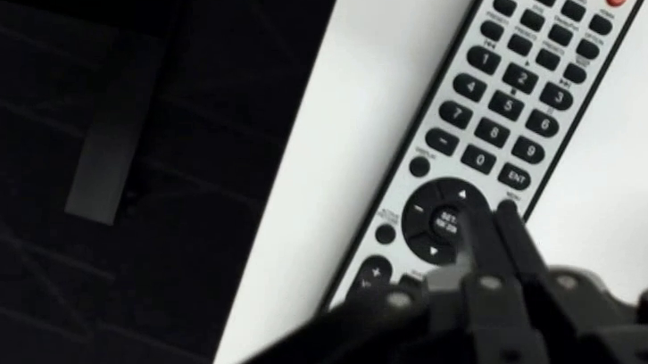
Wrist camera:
i need the depth for the spot at (x=153, y=299)
=> 37.5 in
From this vantage point, how far off is the remote control at (x=506, y=105)?
=> 8.6 in
How far away does the spot at (x=112, y=219) sit from the point where this was shot?
=> 35.9 in
Could you estimate how far the spot at (x=380, y=61) is from the camera?
=> 9.2 in
Along the viewing direction, how far away is the spot at (x=337, y=356)?
=> 4.1 in
Please estimate how far the remote control at (x=506, y=105) lies from the spot at (x=54, y=210).
=> 33.0 in
Is the spot at (x=54, y=210) out past 90 in from the camera? Yes or no?
=> No
